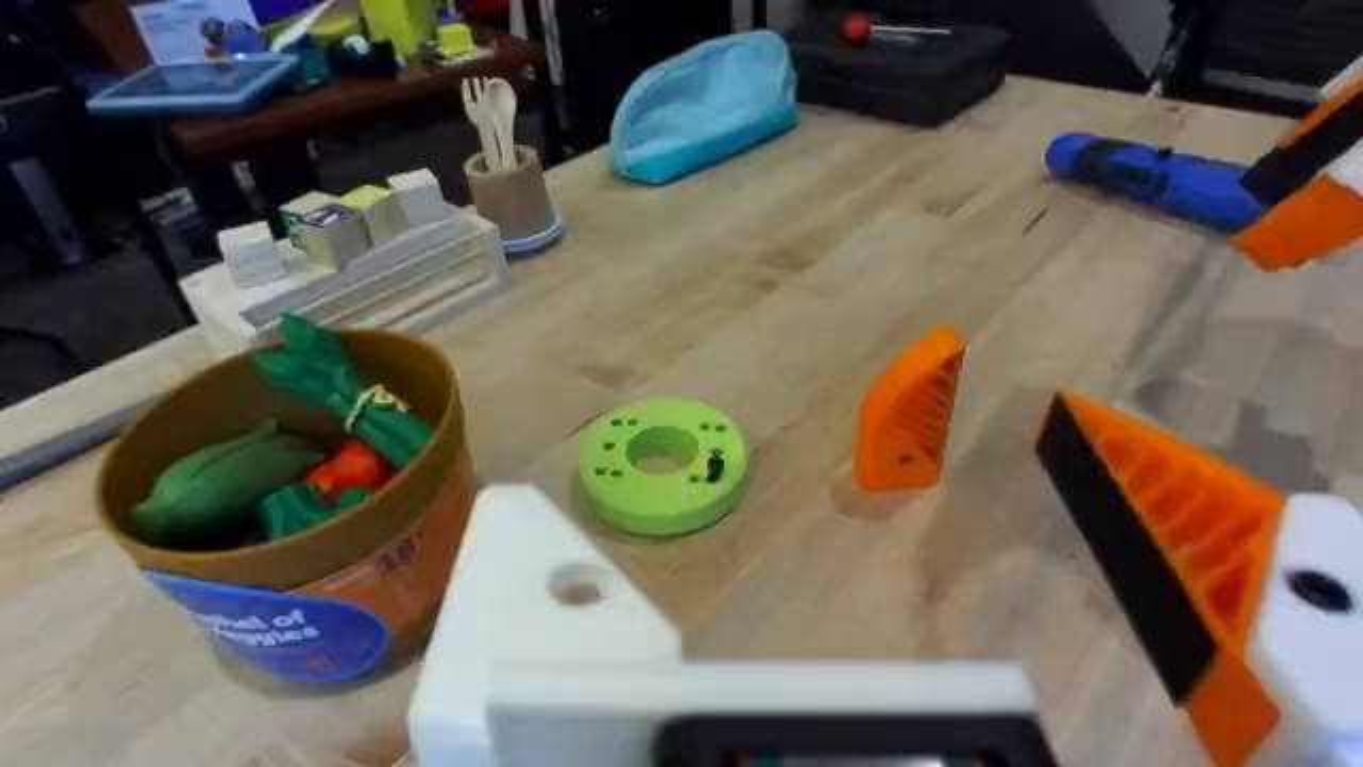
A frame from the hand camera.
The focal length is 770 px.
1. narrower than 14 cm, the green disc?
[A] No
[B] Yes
B
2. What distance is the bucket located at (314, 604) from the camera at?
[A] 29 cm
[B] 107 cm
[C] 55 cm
A
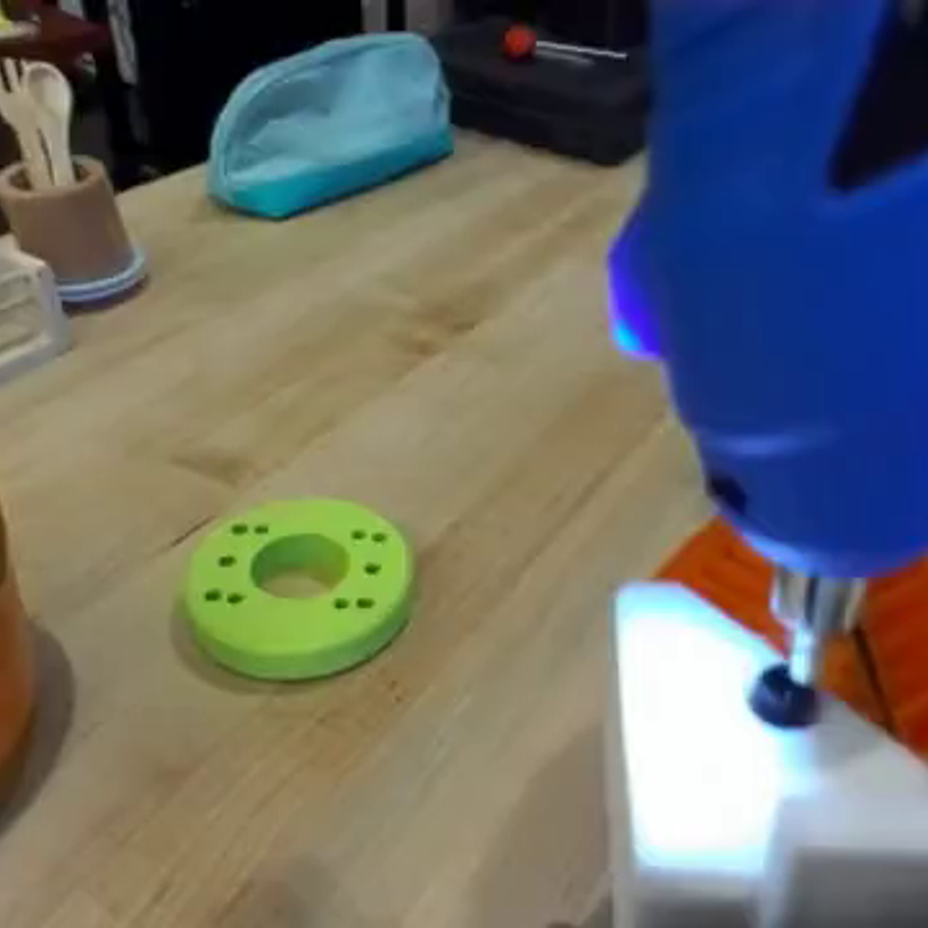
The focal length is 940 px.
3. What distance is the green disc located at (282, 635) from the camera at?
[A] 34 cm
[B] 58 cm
A
